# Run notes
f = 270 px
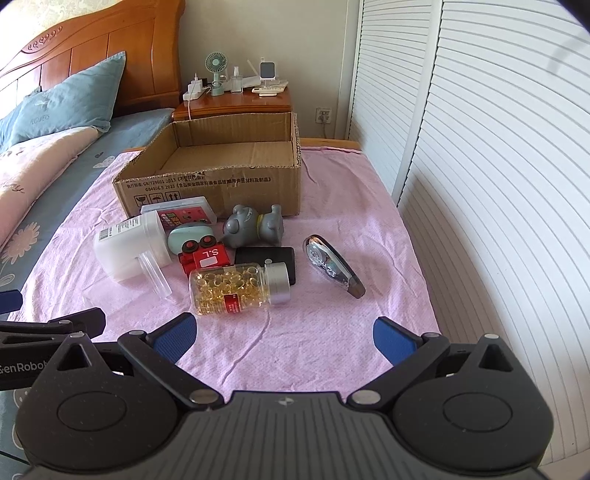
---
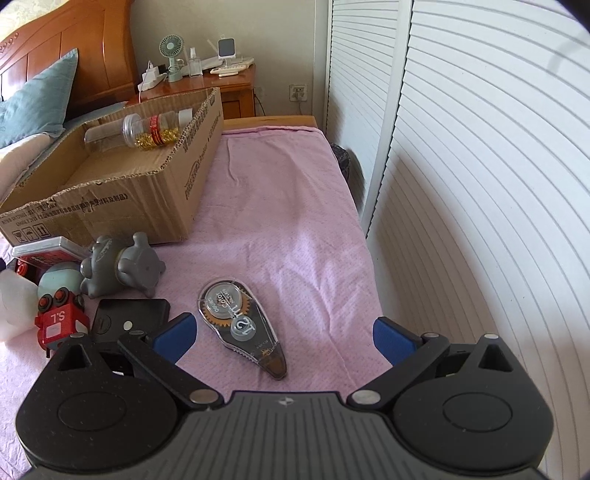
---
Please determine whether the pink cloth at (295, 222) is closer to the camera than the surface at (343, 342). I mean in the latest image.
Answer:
no
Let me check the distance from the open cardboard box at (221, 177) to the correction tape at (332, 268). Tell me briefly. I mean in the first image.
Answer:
Approximately 16.8cm.
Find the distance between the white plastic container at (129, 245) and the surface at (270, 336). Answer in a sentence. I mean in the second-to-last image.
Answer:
The distance is about 18.0cm.
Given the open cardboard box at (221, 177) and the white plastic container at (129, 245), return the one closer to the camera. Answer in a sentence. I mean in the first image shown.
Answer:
That's the white plastic container.
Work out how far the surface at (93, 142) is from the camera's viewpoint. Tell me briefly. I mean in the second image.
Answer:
Roughly 33.8cm from the viewpoint.
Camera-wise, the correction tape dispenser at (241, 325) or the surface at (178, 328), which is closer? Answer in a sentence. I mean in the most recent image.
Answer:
I'd say the surface at (178, 328).
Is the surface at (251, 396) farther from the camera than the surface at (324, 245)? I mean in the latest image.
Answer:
no
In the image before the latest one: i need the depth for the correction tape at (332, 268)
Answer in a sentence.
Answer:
It's roughly 28.5cm from the lens.
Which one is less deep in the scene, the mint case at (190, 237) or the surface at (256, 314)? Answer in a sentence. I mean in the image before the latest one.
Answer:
It looks like the surface at (256, 314) is nearer.
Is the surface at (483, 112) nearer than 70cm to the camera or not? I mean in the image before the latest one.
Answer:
yes
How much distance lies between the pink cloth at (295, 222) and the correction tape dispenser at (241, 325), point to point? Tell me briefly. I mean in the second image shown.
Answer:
About 11.1cm.
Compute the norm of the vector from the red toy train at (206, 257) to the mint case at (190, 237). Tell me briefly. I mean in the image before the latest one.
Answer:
Somewhere around 4.9cm.
